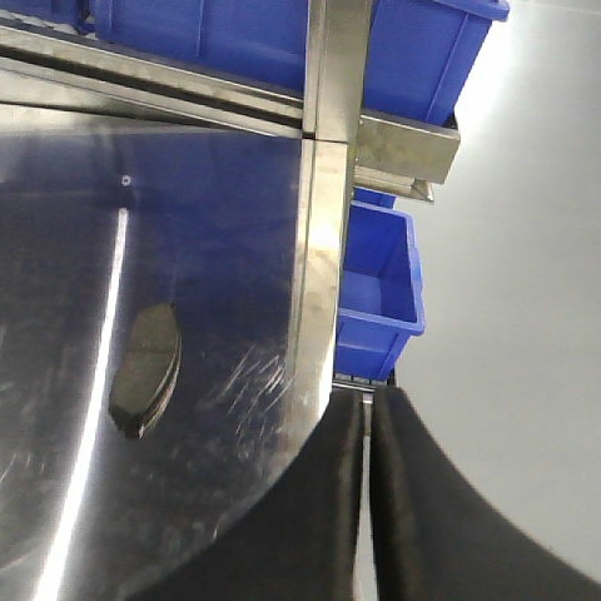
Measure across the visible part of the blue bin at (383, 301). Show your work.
Actual size ≈ 36.4 cm
Opposite edges: (374, 378), (394, 211)
Size in the image = √((394 - 374)² + (378 - 211)²) = 168 px
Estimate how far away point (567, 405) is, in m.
1.490
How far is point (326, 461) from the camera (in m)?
0.088
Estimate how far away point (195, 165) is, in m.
0.641
